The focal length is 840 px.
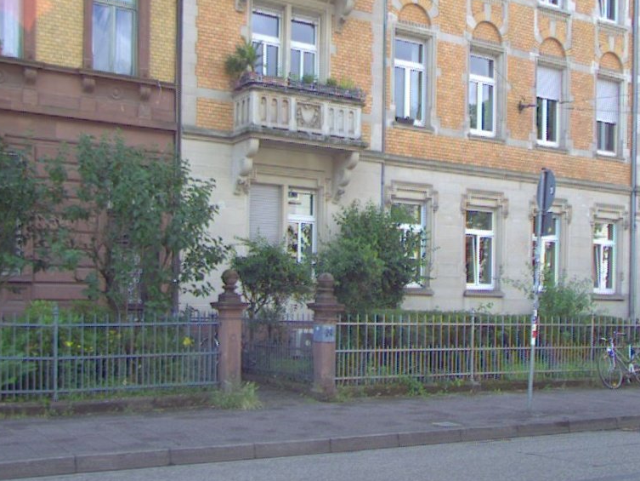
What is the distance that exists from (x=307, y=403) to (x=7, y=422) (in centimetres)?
401

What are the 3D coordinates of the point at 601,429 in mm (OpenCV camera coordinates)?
(3734, 2413, 11079)

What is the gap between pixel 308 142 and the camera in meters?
19.5

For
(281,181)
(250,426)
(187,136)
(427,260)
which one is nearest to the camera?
(250,426)

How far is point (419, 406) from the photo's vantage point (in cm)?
1174

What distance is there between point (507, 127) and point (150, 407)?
1553cm

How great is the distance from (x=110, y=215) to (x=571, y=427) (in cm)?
753

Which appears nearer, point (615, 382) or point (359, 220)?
point (615, 382)

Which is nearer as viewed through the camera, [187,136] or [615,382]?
[615,382]

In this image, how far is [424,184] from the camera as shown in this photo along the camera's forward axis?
21814mm

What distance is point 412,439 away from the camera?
33.1 ft

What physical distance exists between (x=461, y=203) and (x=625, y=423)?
1113cm

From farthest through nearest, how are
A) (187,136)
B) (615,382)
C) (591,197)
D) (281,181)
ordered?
(591,197)
(281,181)
(187,136)
(615,382)

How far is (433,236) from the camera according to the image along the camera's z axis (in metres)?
21.9

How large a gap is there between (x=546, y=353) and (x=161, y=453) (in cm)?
973

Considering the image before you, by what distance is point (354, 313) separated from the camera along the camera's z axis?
14.2m

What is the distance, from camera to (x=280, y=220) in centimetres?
1947

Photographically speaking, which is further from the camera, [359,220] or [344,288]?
[359,220]

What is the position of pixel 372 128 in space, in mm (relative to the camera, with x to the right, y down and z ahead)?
(1283, -2616, 20885)

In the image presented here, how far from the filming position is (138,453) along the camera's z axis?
8.46 meters

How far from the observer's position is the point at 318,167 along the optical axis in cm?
1996

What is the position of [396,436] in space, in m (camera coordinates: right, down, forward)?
(0.94, 2.34, 10.28)

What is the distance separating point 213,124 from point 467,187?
7582 mm
